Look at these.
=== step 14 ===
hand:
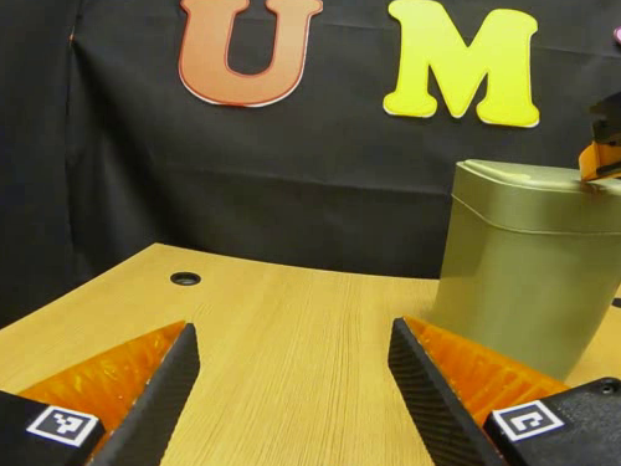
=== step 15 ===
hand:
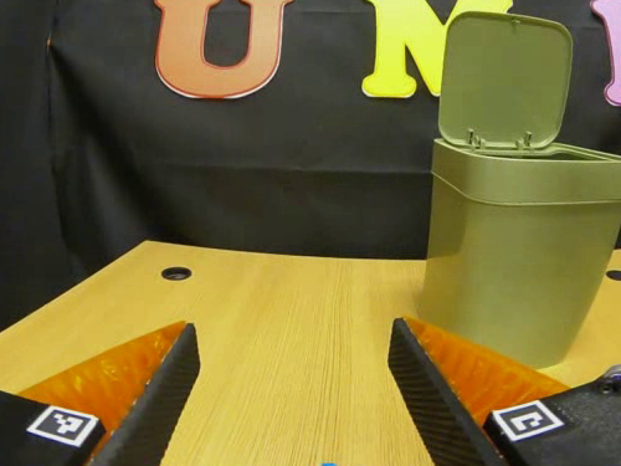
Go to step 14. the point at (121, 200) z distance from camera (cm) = 78.7
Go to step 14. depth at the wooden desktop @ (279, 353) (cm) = 44.7
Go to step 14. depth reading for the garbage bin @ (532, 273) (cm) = 31.2
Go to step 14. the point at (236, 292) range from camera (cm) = 58.1
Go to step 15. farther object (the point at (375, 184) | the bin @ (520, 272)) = point at (375, 184)
